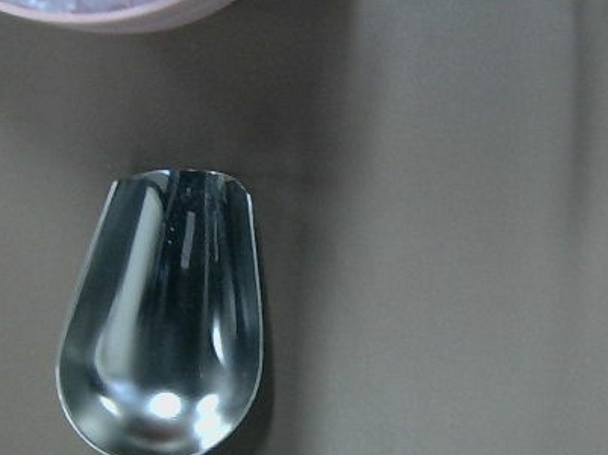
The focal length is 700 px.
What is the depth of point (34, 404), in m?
0.371
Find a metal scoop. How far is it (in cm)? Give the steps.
Pixel: (161, 355)
Edges: (56, 375), (233, 428)
Size in pixels = √((233 - 56)² + (428 - 375)²) = 185 px
Real size ≈ 8.7 cm
Distance = focal length × real size / size in pixels = 700 × 8.7 / 185 = 32.9 cm
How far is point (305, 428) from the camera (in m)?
0.368
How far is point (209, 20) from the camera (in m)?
0.367
